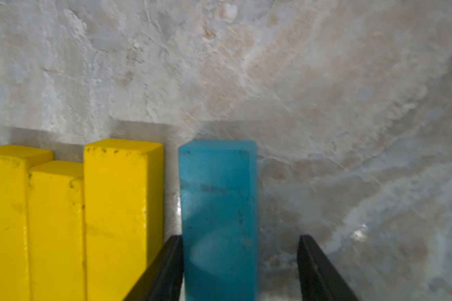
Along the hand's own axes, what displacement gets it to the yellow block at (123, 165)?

49mm left, 30mm up, 12mm forward

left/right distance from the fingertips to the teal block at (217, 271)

10mm left

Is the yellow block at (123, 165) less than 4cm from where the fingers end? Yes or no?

no

